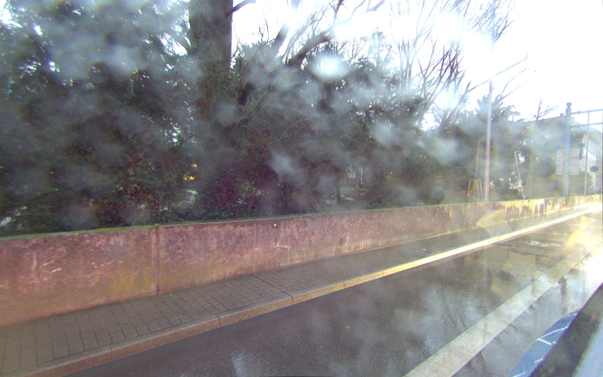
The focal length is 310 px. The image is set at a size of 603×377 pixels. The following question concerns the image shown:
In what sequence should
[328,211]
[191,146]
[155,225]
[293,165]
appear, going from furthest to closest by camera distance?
[328,211], [293,165], [191,146], [155,225]

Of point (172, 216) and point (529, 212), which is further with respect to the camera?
point (529, 212)

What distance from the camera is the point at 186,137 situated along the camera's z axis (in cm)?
647

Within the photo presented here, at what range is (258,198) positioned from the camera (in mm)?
7353

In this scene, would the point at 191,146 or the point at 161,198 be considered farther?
the point at 161,198

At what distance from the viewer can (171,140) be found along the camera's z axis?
5.67 m

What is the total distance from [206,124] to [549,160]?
116 ft

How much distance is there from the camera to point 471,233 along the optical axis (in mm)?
9108

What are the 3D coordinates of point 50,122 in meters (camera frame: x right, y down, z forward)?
(-3.74, -0.91, 4.71)

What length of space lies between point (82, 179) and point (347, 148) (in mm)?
6121

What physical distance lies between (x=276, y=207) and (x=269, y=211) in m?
0.19

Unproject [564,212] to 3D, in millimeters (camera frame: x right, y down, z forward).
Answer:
(14614, 1441, 17032)

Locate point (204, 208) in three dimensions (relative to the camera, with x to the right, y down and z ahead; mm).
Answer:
(-2522, 622, 8491)

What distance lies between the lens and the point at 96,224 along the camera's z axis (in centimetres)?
513

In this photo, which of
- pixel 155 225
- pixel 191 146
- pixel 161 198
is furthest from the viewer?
pixel 161 198

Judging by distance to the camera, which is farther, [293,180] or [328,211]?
[328,211]

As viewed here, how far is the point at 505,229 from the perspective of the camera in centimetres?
1014

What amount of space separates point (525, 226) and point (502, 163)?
964 cm

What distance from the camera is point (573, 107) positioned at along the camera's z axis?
2302 cm

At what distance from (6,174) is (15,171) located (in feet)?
1.57

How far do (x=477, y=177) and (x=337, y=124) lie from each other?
10976mm

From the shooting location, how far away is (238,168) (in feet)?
24.3

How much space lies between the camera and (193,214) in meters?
7.56
